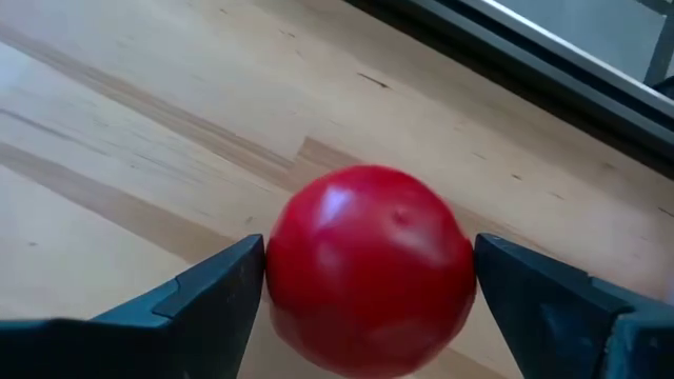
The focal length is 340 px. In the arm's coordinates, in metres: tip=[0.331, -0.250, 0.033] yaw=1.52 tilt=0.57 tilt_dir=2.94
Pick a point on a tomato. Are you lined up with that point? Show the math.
Tomato: at (368, 267)
Spot straight below the gripper: (376, 249)
Gap right in the picture: about -0.006 m
Gap up in the picture: about -0.005 m
Picture right, in the arm's axes = (cos(yaw), sin(yaw)) = (cos(1.52), sin(1.52)) = (0.051, 0.999)
Picture up, in the arm's axes = (-sin(yaw), cos(yaw)) = (-0.999, 0.051)
Move = gap right * picture right + gap up * picture up = -0.006 * (0.051, 0.999) + (-0.005) * (-0.999, 0.051) = (0.005, -0.006) m
New position = tip + move = (0.331, -0.250) + (0.005, -0.006) = (0.336, -0.256) m
Length of the move = sqrt(0.005^2 + (-0.006)^2) = 0.008 m
Lined up (within 0.02 m)? 0.008 < 0.02, so yes
